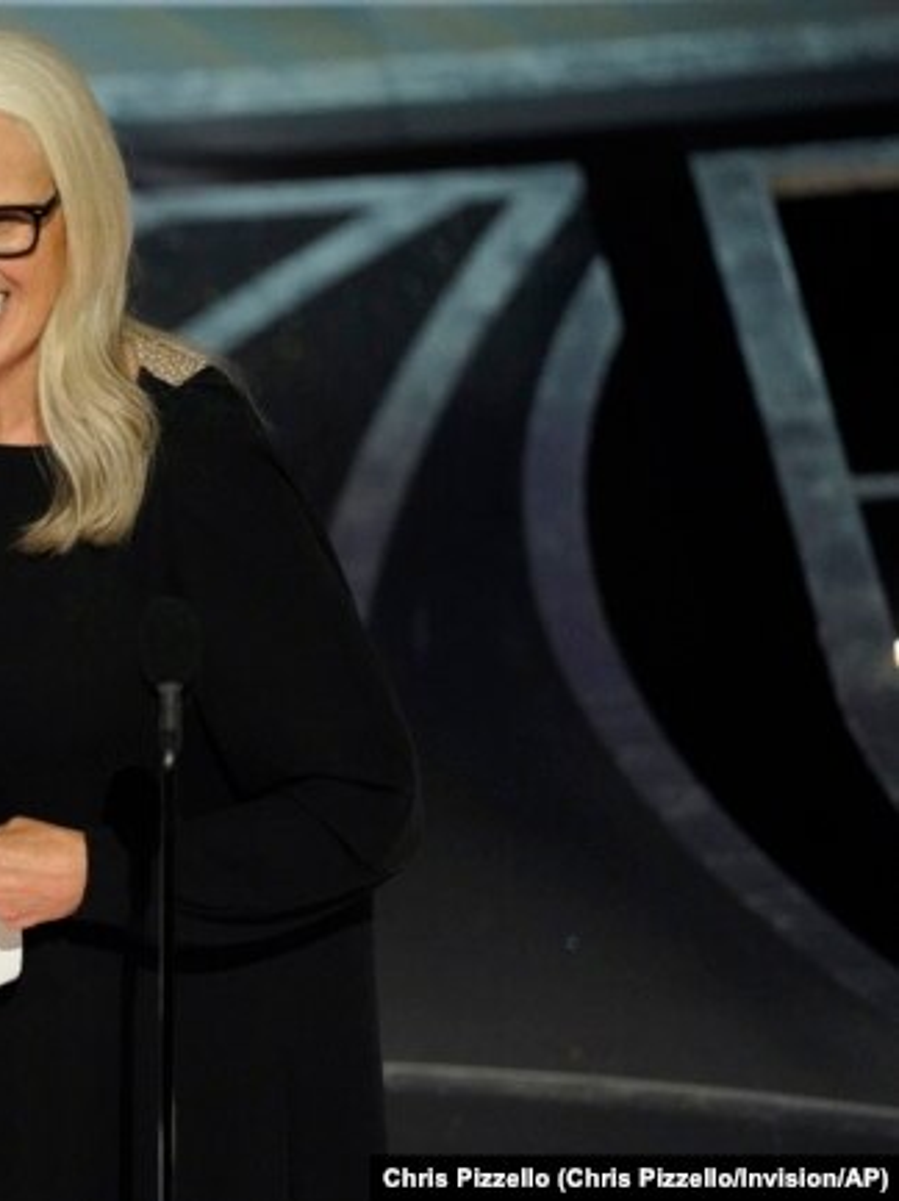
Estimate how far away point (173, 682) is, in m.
13.307
